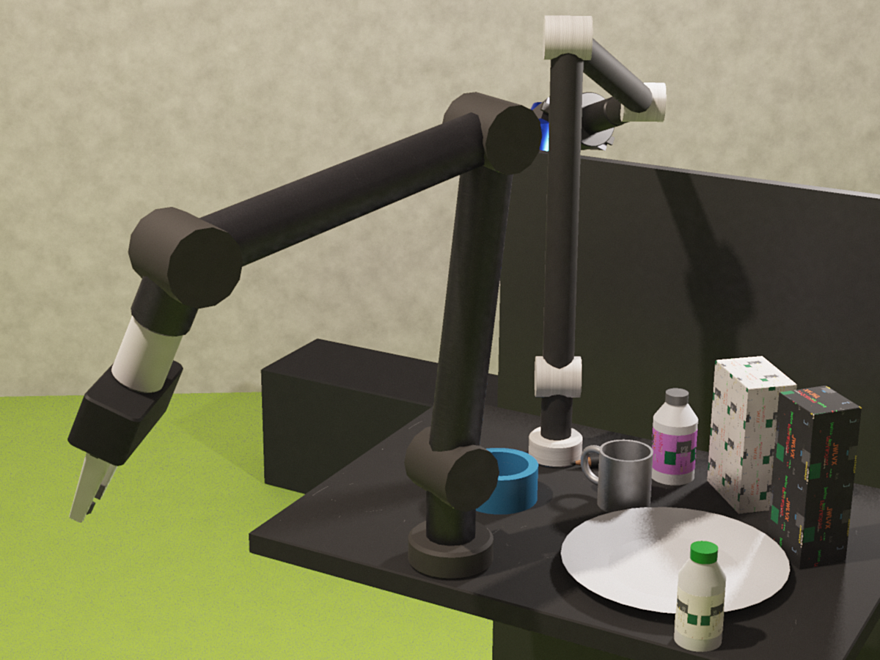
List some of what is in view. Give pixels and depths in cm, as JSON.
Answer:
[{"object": "bottle", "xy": [700, 599], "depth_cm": 174.5}, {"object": "plate", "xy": [659, 547], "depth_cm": 198.6}]

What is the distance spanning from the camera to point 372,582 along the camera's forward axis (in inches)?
76.89

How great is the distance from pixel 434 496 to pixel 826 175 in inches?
119.67

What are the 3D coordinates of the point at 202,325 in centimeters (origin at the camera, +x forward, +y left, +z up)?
(469.0, 68.4, 1.4)

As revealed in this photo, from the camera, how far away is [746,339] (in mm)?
2400

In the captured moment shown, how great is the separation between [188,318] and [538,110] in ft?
3.66

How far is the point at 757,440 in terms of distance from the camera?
6.735 feet

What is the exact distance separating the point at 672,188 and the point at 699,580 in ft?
2.63

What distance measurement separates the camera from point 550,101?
2101mm

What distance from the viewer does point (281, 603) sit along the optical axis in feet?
11.83

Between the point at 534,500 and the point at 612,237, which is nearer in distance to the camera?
the point at 534,500

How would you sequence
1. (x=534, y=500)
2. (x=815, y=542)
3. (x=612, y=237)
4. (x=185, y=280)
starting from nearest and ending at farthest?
(x=185, y=280)
(x=815, y=542)
(x=534, y=500)
(x=612, y=237)

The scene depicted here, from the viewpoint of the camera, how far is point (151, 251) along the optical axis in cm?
150.7

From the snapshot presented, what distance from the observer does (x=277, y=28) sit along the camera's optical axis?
4.42 m

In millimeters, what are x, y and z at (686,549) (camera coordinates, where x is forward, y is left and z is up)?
(1982, -300, -267)

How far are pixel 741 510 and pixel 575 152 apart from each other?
505 millimetres

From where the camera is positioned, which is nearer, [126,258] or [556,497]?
[556,497]

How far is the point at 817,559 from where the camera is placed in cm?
194.9
